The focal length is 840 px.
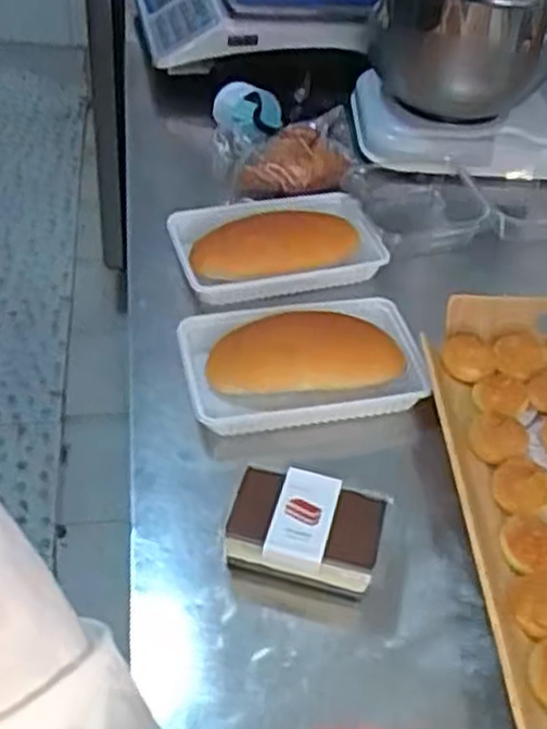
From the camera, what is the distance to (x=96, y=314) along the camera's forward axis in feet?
6.12

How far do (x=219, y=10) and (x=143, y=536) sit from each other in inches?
27.73

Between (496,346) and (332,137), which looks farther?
(332,137)

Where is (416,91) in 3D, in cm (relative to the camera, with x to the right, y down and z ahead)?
(17.1, -32.7, 98.3)

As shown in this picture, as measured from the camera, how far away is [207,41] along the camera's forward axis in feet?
3.47

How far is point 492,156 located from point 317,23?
0.938ft

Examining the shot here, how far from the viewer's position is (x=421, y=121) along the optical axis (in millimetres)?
983

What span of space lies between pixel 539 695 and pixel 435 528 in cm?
14.1

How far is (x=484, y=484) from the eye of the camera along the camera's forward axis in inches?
26.61

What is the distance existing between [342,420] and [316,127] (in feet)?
1.27

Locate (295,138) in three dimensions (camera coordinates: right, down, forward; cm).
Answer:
(2.5, -25.2, 92.1)

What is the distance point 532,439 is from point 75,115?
1855 mm

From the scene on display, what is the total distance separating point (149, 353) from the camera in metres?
0.76

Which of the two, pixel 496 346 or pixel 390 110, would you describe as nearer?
pixel 496 346

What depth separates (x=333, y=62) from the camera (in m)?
1.11

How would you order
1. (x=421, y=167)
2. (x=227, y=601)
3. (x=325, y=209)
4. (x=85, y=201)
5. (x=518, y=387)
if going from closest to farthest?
(x=227, y=601)
(x=518, y=387)
(x=325, y=209)
(x=421, y=167)
(x=85, y=201)

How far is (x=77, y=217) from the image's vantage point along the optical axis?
84.05 inches

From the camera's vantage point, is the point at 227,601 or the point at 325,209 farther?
the point at 325,209

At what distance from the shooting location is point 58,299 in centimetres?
187.5

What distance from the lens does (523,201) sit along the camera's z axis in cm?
98.3

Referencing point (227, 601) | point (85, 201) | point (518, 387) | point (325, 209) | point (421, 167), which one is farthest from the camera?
point (85, 201)

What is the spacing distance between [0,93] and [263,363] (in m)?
1.92

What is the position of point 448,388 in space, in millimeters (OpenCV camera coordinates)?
(154, 20, 734)
